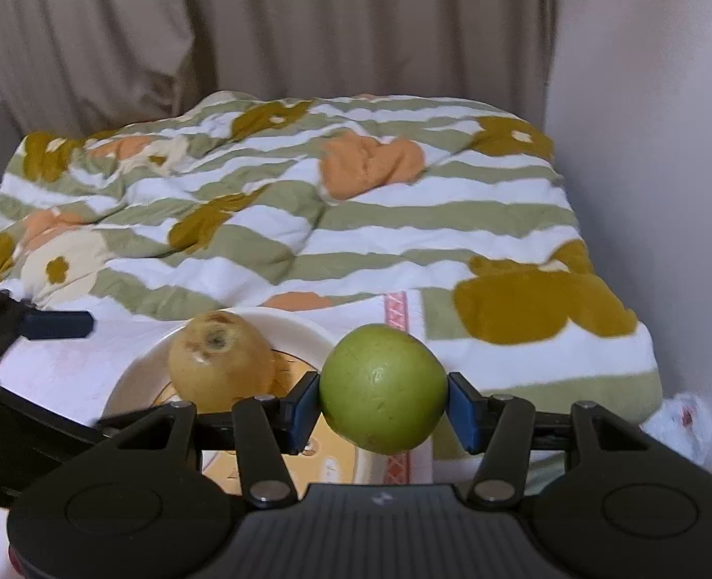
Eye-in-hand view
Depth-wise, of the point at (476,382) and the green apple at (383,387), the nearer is the green apple at (383,387).
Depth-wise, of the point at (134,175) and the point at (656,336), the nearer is the point at (656,336).
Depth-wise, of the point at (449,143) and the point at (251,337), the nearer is the point at (251,337).
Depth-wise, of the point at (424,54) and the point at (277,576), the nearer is the point at (277,576).
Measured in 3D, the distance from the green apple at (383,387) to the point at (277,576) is 8.2 centimetres.
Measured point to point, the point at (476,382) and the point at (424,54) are 109.7 centimetres apart.
